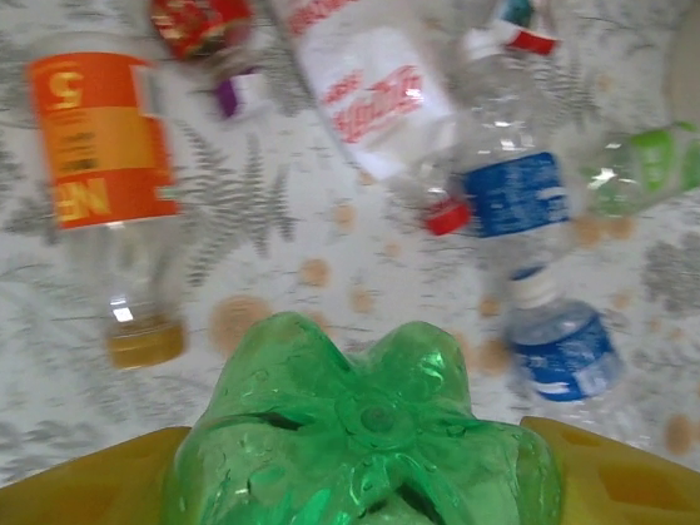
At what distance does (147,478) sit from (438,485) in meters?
0.04

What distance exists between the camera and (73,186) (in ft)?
0.72

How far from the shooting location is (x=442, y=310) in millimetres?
351

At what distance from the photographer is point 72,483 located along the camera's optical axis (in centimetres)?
7.1

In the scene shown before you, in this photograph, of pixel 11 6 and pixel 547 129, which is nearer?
pixel 11 6

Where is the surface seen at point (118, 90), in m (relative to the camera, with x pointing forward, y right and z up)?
(0.222, -0.106, 0.078)

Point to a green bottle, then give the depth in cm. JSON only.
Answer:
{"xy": [366, 460], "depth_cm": 6.5}

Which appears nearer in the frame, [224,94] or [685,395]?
[224,94]

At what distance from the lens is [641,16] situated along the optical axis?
1.454 feet

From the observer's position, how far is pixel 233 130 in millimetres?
301

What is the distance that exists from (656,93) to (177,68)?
0.41 metres

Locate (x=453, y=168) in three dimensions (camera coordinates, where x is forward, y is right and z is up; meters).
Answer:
(0.325, 0.069, 0.062)

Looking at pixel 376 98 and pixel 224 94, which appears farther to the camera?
pixel 376 98

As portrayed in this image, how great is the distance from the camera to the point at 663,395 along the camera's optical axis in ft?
1.42

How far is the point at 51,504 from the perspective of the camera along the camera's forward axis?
0.07 m

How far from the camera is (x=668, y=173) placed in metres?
0.36

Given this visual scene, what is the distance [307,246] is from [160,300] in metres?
0.10

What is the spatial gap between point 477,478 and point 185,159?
0.27 meters
